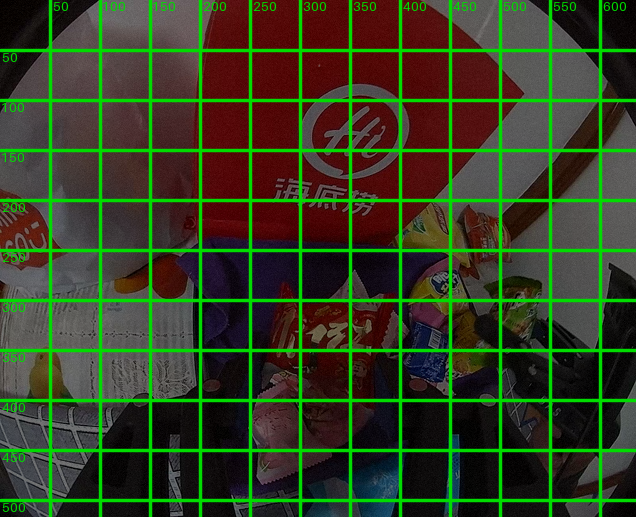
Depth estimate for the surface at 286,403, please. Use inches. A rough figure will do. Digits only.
6
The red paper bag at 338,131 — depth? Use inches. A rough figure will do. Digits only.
6
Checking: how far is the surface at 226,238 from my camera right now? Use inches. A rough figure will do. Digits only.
8
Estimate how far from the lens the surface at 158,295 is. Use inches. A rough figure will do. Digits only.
8
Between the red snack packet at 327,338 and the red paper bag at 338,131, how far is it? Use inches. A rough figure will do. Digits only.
5
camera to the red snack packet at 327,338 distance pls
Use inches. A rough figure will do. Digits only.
4
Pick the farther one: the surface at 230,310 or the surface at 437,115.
surface at 230,310
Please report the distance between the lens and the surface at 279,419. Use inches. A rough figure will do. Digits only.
6
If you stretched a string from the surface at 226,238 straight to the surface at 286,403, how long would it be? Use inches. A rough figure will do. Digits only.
6
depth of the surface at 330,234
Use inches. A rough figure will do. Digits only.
10
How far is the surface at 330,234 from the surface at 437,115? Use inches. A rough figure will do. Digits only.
6
